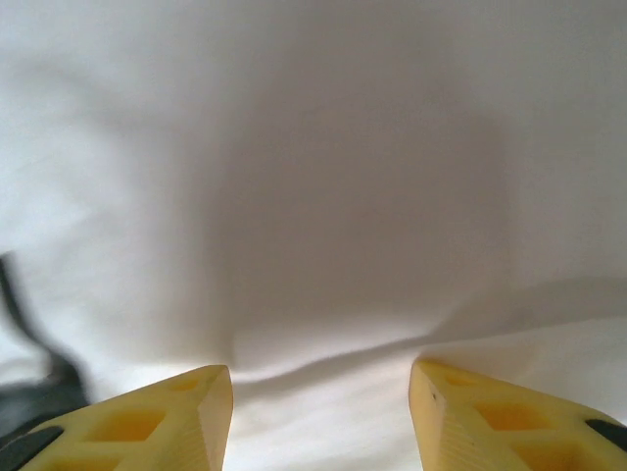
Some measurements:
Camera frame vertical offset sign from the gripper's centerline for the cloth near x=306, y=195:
up
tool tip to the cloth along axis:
0.4 inches
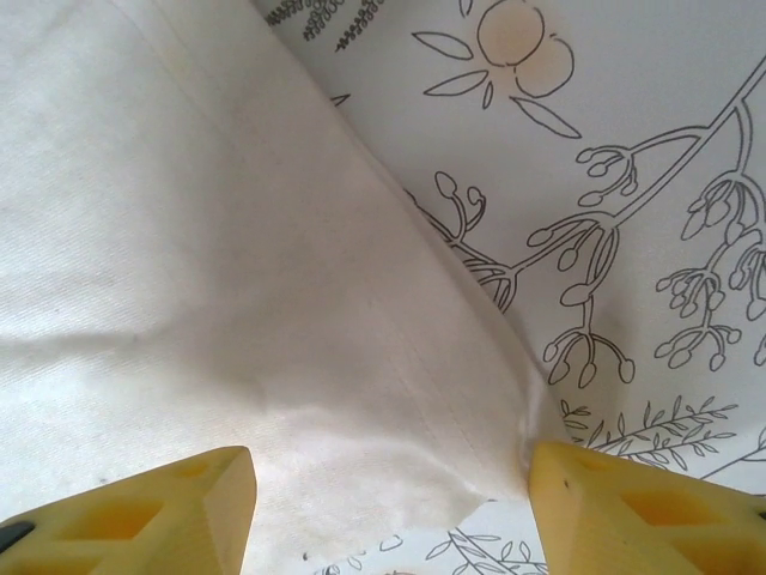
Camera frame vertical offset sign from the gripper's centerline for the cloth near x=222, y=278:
up
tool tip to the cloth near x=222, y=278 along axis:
0.8 inches
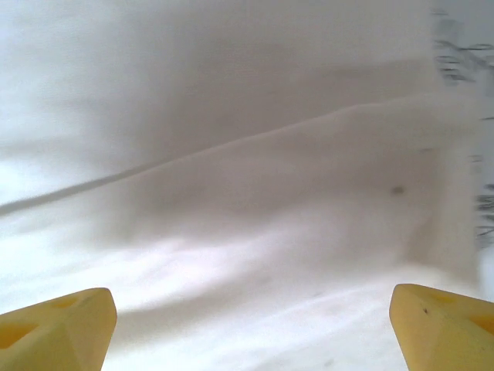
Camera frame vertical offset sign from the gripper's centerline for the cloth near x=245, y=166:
up
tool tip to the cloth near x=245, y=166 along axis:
1.3 inches
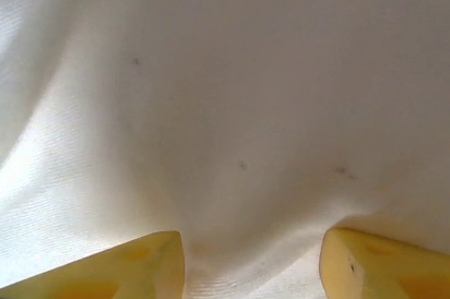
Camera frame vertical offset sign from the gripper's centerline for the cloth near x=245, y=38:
up
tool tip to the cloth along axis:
0.3 inches
